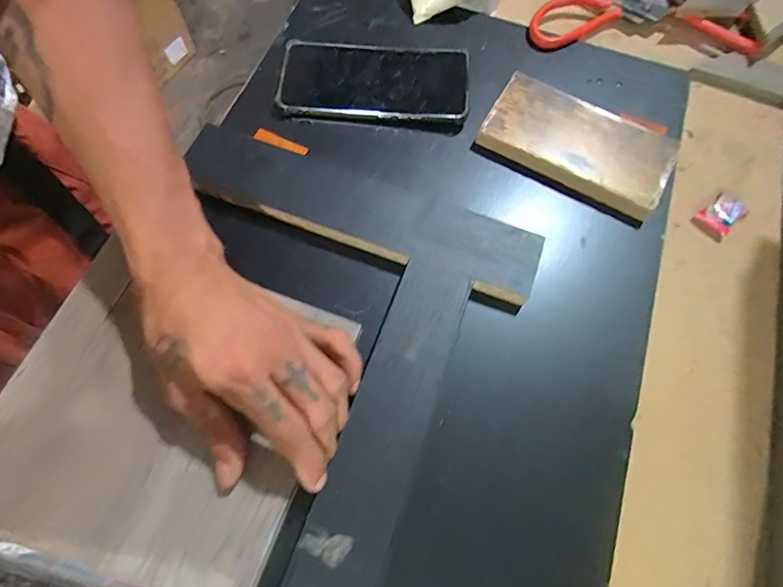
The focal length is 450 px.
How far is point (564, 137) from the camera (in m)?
0.363
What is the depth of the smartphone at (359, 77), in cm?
39.3
